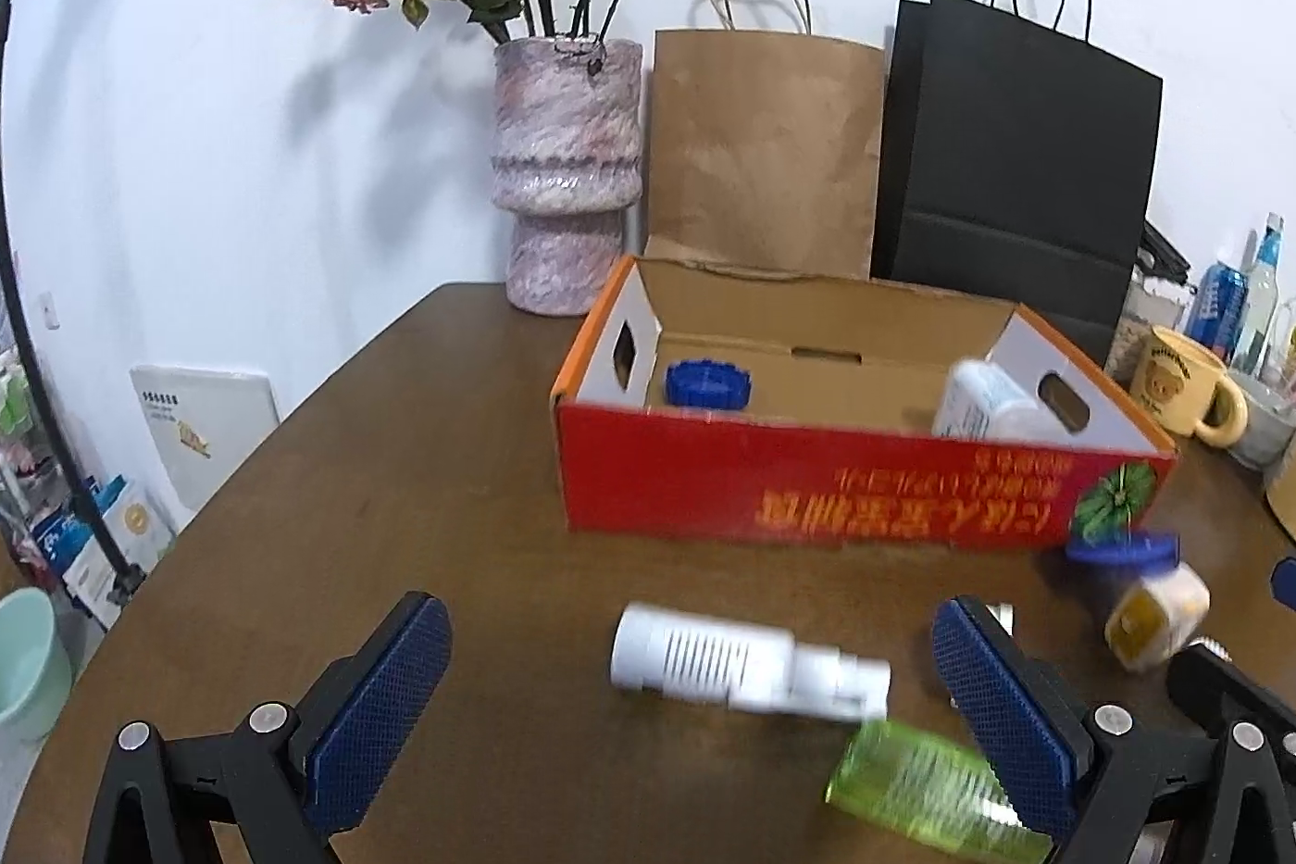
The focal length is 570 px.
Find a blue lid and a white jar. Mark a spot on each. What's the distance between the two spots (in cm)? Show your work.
Blue lid: at (708, 381), depth ≈ 34.9 cm
White jar: at (986, 403), depth ≈ 27.3 cm
Offset across the image ≈ 14.6 cm
Depth offset = 34.9 - 27.3 = 7.6 cm
Straight-line distance = sqrt(offset across the image^2 + depth offset^2) = sqrt(14.6^2 + 7.6^2) = 16.5 cm
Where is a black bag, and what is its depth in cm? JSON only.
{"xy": [1018, 157], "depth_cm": 37.8}
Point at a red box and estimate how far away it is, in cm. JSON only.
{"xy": [842, 491], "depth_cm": 23.8}
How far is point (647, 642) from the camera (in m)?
0.180
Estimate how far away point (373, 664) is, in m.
0.075
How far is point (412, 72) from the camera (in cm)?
45.7
